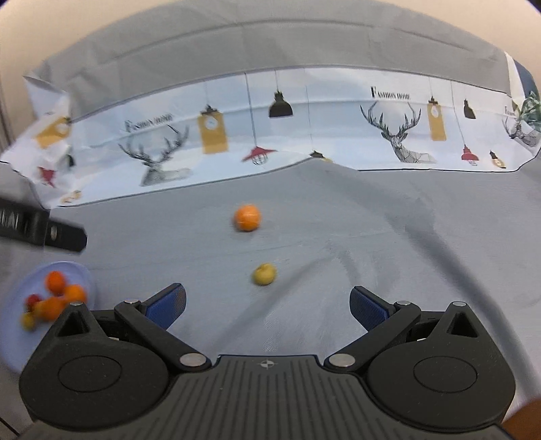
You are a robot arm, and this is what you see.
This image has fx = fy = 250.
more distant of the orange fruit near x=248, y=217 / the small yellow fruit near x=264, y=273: the orange fruit
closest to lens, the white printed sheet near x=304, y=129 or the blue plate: the blue plate
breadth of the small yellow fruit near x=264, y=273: 31 millimeters
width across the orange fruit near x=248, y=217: 42 millimeters
